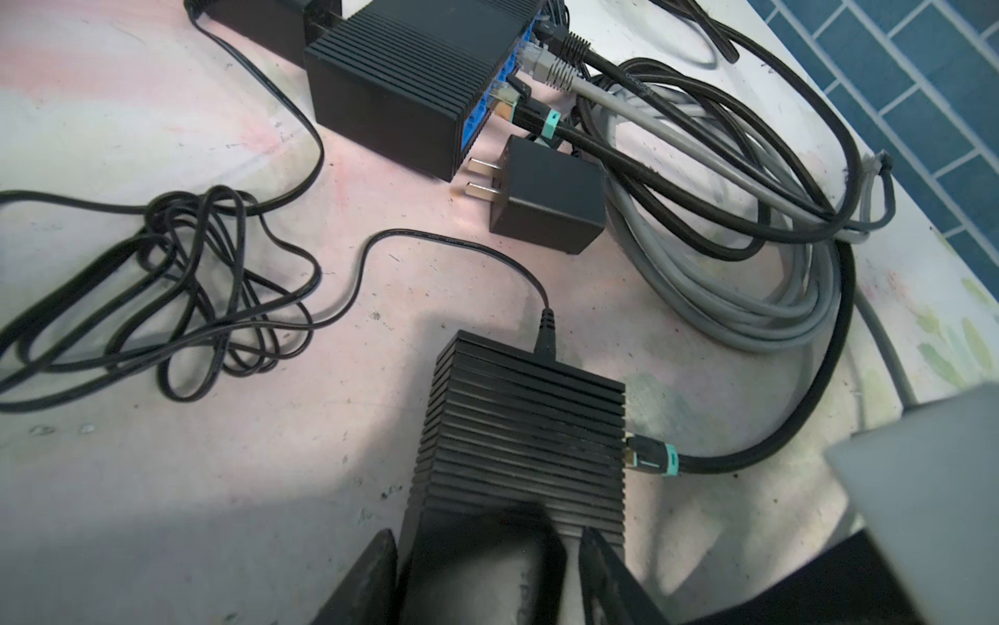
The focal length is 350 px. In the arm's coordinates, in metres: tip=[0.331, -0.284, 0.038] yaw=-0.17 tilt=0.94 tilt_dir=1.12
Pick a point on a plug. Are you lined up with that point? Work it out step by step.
Plug: pixel (546, 191)
Spot straight below the gripper: (482, 545)
Error right in the image ≈ 0.030 m
Error up in the image ≈ 0.128 m
Image right, in the arm's axes = (cos(yaw), sin(yaw)) = (cos(-0.17), sin(-0.17)) = (0.986, -0.169)
Image up, in the arm's axes = (-sin(yaw), cos(yaw)) = (0.169, 0.986)
Move = error right × image right + error up × image up = 0.030 × (0.986, -0.169) + 0.128 × (0.169, 0.986) = (0.051, 0.121) m
Target = tip + move = (0.331, -0.284) + (0.051, 0.121) = (0.382, -0.163) m
Distance to move = √(0.051² + 0.121²) = 0.131 m
Lined up (within 0.02 m)? 0.131 ≥ 0.02, so no
